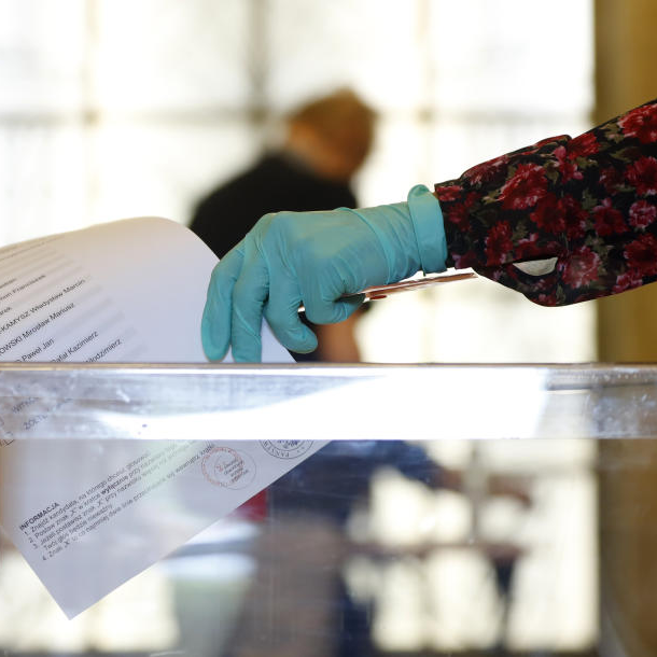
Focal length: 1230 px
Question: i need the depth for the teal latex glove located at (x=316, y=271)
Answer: 35.5 in

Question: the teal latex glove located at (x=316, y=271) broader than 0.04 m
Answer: Yes

